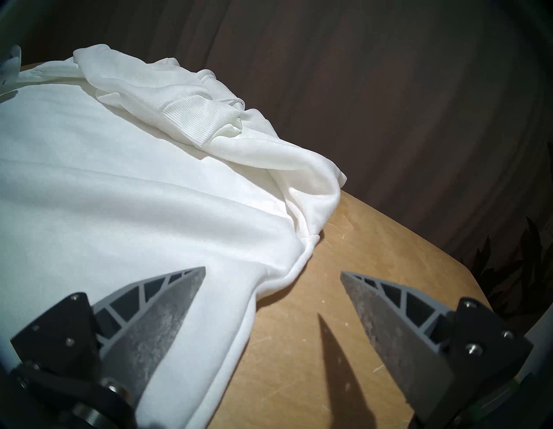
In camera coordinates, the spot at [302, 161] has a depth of 211 millimeters.
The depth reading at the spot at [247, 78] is 879 millimeters.
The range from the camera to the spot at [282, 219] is 188 millimeters.
